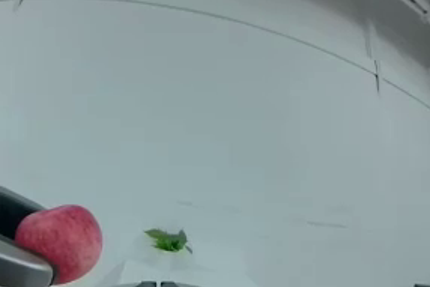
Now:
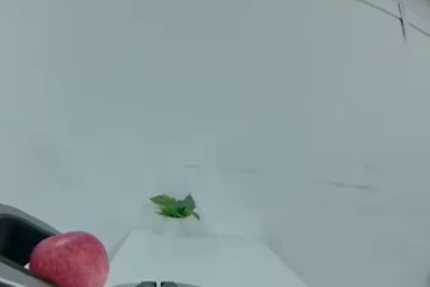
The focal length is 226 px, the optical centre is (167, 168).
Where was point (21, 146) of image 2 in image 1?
[18, 170]
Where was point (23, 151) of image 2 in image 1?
[19, 174]
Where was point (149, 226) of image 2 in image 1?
[143, 257]
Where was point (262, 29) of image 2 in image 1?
[254, 82]
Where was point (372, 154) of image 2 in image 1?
[344, 196]
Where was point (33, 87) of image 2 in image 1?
[36, 113]
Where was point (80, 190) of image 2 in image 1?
hidden
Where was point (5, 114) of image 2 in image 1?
[3, 136]
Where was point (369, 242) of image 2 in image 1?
[340, 274]
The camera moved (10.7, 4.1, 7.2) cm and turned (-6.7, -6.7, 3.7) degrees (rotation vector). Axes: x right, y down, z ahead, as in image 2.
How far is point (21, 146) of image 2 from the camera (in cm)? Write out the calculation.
Match in image 1: (18, 170)
Lens distortion: too large to triangulate
Depth by eye ≈ 104.7 cm
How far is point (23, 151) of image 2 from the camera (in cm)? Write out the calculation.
Match in image 1: (19, 174)
Lens distortion: too large to triangulate
Depth by eye ≈ 104.7 cm
